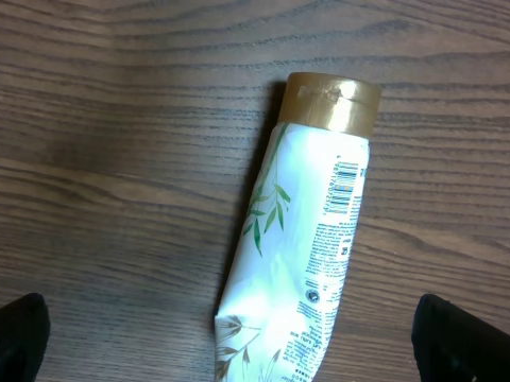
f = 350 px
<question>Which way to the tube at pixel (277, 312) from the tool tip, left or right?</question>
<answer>I'm going with right.</answer>
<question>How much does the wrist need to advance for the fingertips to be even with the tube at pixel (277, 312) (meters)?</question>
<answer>Something like 0.072 meters.</answer>
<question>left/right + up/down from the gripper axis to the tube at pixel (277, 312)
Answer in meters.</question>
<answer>Shift 0.029 meters to the right and 0.073 meters down.</answer>
